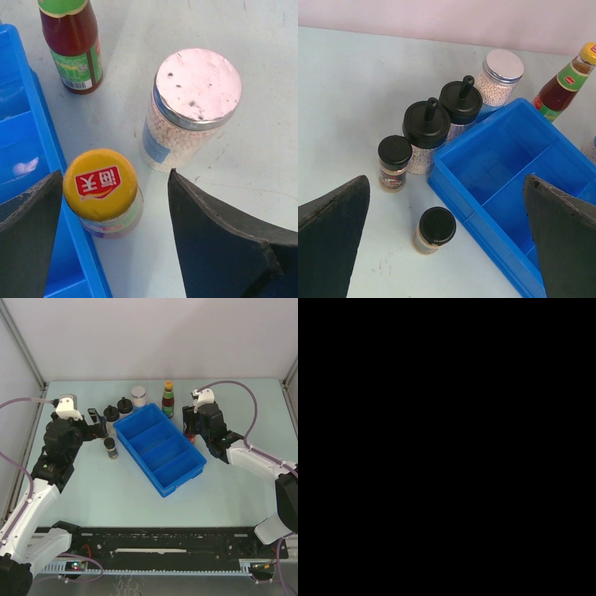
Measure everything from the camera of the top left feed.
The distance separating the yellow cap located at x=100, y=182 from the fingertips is 3.3 cm.
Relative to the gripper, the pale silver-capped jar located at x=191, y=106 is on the right.
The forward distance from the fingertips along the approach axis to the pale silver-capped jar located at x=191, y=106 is 4.8 cm.
